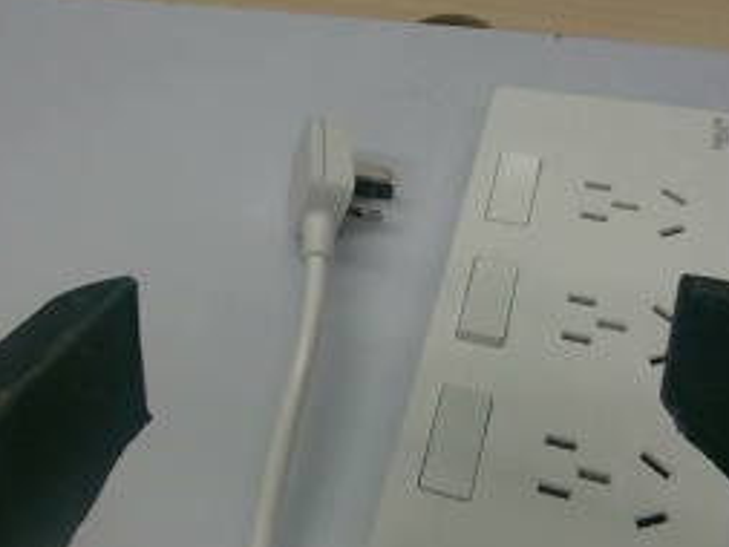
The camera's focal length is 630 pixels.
In this image, which is closer: the spot at column 119, row 257 or the spot at column 148, row 516?

the spot at column 148, row 516

Can you estimate how far the spot at column 675, row 516 is from the spot at column 620, row 450?

about 1.9 cm

How far apart, point to point, are the spot at column 119, row 257 and the spot at column 332, row 450?

about 11.8 cm

